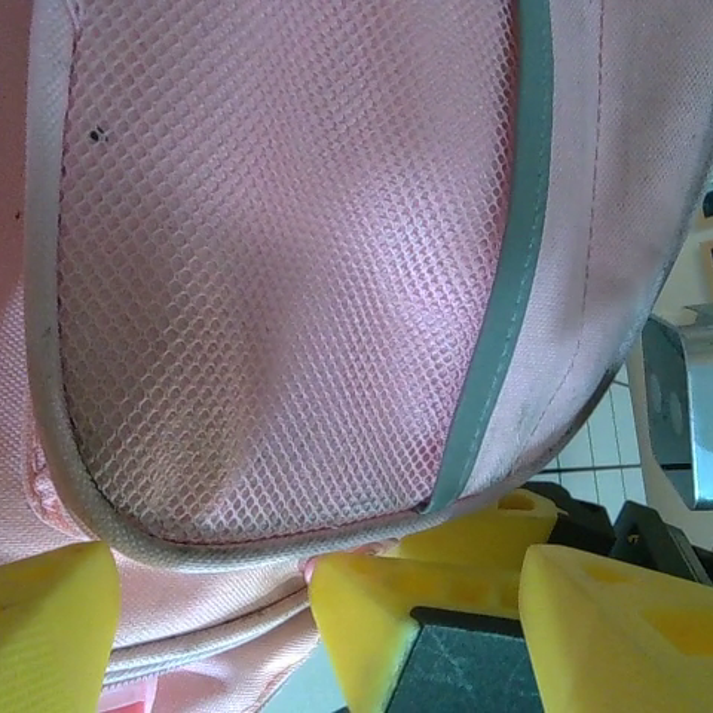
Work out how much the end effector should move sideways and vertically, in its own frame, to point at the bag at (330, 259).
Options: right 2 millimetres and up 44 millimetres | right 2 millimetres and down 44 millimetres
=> right 2 millimetres and up 44 millimetres
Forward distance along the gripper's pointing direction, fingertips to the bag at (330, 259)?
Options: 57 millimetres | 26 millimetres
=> 26 millimetres
